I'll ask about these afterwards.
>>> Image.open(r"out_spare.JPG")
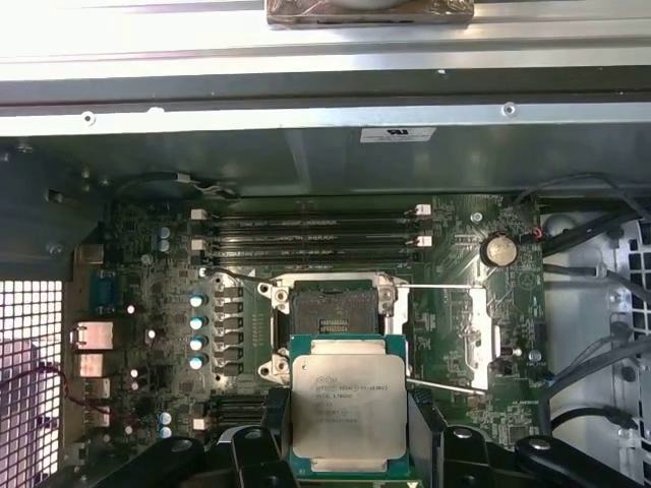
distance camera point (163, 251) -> It's about 27.8cm away.
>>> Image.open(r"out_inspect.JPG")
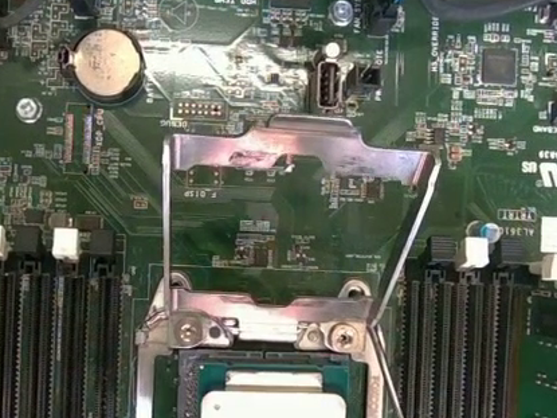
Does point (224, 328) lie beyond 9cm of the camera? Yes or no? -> Yes.
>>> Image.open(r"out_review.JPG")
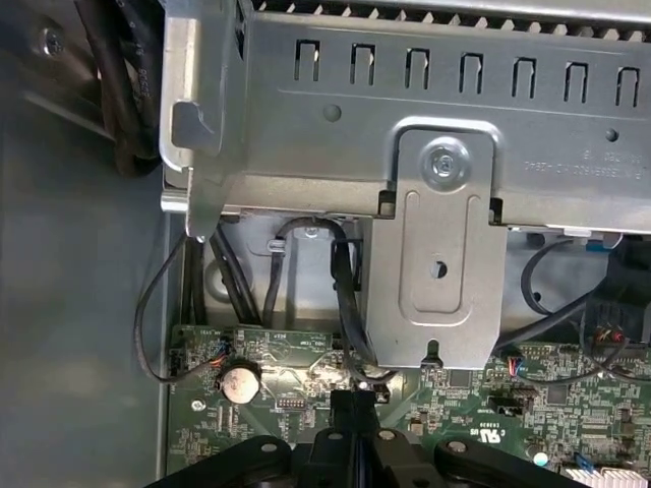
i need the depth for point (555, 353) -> Approximately 23.0cm.
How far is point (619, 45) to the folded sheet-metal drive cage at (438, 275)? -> Roughly 10.3cm.
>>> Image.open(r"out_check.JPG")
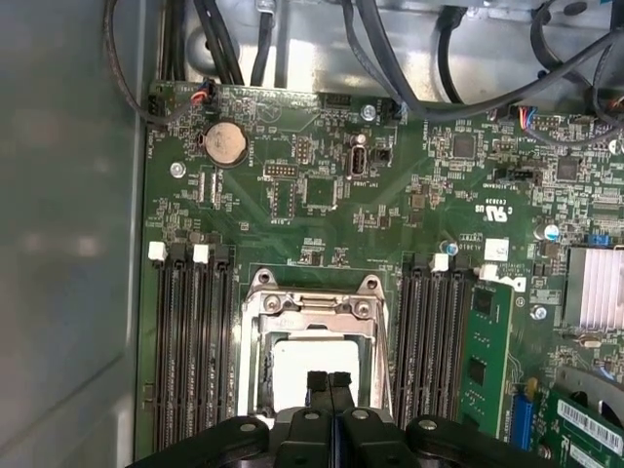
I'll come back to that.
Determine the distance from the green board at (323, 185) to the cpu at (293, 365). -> It comes to 9.2cm.
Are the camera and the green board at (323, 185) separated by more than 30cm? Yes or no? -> No.
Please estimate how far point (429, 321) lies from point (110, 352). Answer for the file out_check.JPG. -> Somewhere around 15.5cm.
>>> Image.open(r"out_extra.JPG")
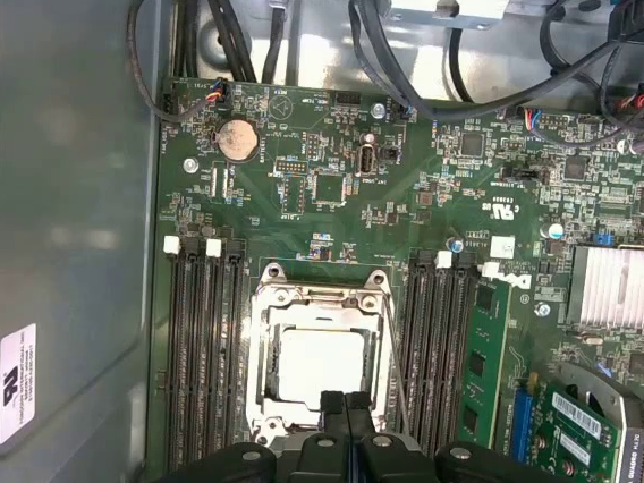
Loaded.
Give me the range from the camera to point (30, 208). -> Around 12.7cm.
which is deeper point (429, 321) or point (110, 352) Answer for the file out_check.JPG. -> I'd go with point (429, 321).
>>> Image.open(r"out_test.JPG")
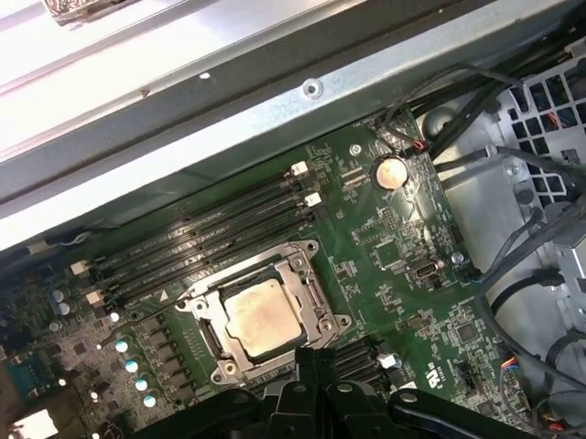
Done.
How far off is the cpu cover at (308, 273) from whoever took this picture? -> The depth is 23.7cm.
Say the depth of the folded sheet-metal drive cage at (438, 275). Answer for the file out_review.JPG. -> I'd estimate 14.2cm.
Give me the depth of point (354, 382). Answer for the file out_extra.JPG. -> That's 23.8cm.
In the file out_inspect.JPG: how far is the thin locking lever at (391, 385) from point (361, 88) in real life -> Around 9.1cm, point to point.
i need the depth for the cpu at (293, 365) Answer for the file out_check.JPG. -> It's roughly 19.4cm from the lens.
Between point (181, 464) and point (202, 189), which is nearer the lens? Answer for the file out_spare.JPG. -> Point (181, 464), I think.
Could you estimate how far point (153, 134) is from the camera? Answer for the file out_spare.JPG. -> Looks like 13.7cm.
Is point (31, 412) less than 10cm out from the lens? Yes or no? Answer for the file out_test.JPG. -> No.
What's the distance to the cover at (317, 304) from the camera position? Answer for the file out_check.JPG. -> It's roughly 19.7cm from the lens.
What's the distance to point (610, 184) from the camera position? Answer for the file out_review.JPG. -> About 14.4cm from the camera.
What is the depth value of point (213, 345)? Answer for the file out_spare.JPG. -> Roughly 27.4cm from the viewpoint.
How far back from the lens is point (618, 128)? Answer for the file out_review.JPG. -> Its depth is about 14.2cm.
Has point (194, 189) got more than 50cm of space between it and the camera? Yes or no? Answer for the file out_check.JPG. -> No.
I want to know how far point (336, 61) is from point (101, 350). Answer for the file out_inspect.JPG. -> They're about 10.9cm apart.
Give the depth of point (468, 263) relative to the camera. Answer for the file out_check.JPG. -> It's about 20.4cm away.
